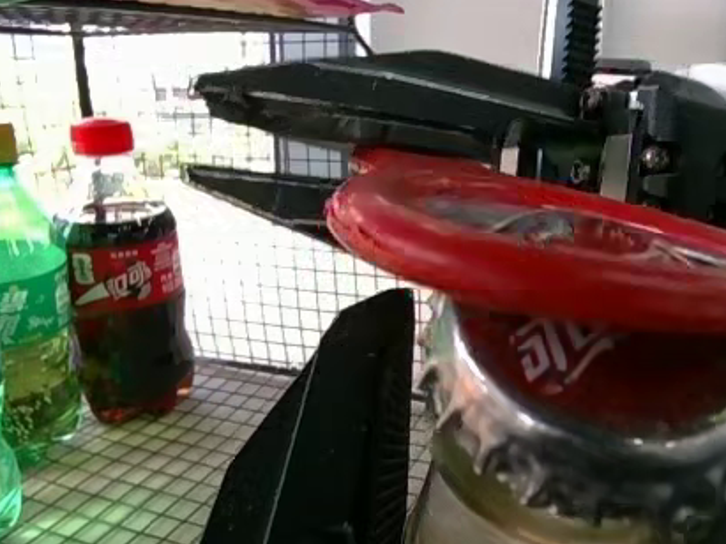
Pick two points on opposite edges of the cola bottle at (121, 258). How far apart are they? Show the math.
True span ≈ 15.4 cm
Endpoints: (99, 119), (146, 412)
Apparent span = √((146 - 99)² + (412 - 119)²) = 297 px
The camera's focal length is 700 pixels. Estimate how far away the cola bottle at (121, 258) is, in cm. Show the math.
Distance from the camera = focal length · true span / apparent span = 700 · 15.4 / 297 = 36.3 cm
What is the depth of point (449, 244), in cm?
6.2
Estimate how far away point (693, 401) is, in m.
0.065
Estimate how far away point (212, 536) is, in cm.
6.2
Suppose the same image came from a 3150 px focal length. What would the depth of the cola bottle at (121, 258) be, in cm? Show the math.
Distance from the camera = focal length · true span / apparent span = 3150 · 15.4 / 297 = 163.3 cm
